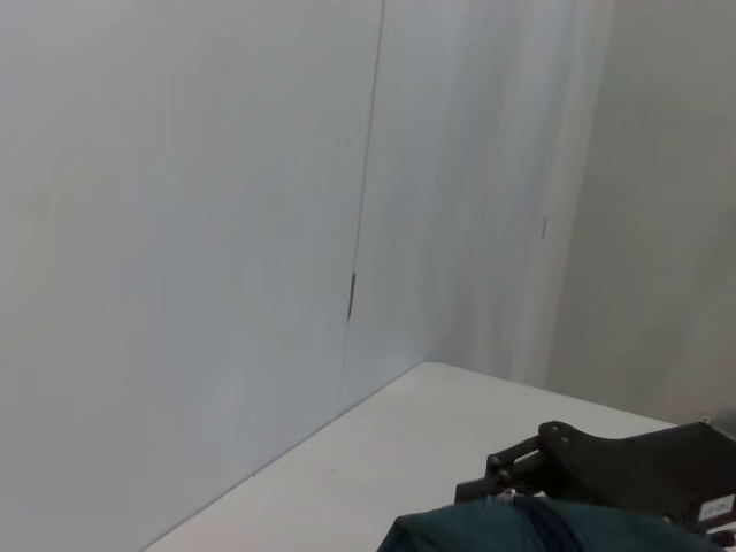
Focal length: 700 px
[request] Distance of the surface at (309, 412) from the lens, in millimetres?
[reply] 622
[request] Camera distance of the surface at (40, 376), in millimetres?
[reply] 349
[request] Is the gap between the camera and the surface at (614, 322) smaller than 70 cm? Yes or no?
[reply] No.
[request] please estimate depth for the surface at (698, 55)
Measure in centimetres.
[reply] 147
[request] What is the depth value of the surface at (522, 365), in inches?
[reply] 56
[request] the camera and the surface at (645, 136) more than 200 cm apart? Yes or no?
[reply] No.
